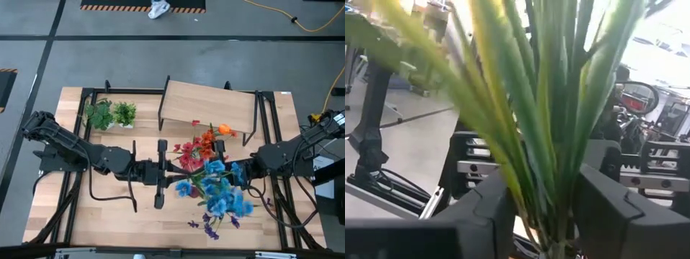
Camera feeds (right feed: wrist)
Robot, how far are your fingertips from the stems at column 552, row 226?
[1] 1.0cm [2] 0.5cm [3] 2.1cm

3

